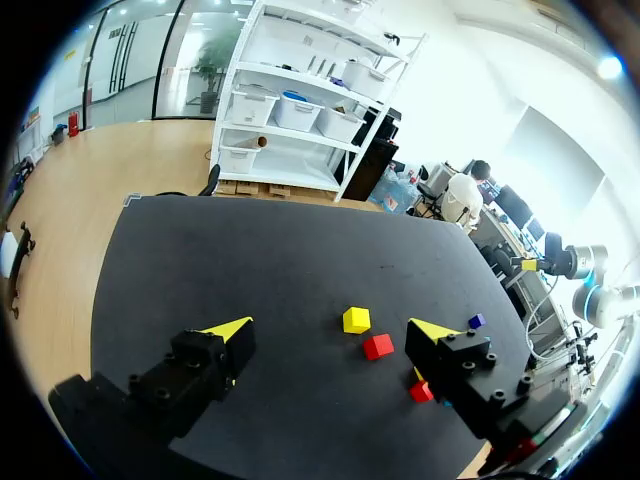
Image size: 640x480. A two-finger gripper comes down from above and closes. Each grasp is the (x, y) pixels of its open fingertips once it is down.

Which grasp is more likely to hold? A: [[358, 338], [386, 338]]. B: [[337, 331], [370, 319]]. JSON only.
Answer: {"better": "B", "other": "slips"}

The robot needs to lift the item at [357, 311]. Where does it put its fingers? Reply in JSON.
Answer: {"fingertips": [[335, 328], [371, 321]]}

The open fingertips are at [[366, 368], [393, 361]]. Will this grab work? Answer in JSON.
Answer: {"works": false, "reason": "slips"}

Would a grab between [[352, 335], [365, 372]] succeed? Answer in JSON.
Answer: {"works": false, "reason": "misses"}

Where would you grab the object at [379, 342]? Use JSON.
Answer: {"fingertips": [[368, 331], [381, 366]]}

